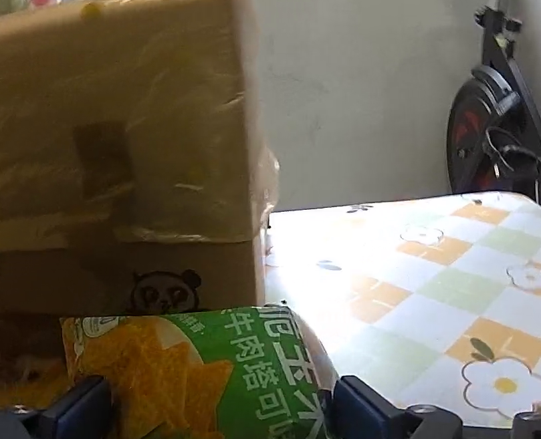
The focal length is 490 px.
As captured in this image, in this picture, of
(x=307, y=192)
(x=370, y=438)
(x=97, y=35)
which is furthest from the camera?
(x=307, y=192)

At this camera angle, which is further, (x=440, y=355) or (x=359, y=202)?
(x=359, y=202)

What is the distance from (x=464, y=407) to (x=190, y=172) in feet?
0.646

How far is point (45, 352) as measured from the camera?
303 millimetres

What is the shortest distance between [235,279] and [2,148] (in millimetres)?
153

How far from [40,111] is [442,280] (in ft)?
1.032

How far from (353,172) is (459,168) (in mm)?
413

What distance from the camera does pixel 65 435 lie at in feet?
0.300

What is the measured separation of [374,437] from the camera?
0.328 ft

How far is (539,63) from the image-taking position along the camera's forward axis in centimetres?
138.7

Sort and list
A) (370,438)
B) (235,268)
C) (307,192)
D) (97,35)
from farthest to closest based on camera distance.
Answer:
(307,192) → (235,268) → (97,35) → (370,438)

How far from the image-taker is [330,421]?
4.60 inches

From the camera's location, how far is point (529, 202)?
1.725 feet

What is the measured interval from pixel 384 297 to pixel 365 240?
106mm

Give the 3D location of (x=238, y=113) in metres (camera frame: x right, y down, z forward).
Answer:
(-0.015, -0.053, 0.243)

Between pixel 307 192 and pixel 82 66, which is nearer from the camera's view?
pixel 82 66

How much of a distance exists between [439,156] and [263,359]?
5.877 feet

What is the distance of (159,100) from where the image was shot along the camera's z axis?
0.239 m

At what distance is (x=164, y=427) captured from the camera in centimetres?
11.1

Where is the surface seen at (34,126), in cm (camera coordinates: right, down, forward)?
(-12.6, -5.2, 24.3)

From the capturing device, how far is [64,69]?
231 millimetres

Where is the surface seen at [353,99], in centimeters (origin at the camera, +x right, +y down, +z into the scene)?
(29.8, -42.4, 171.2)
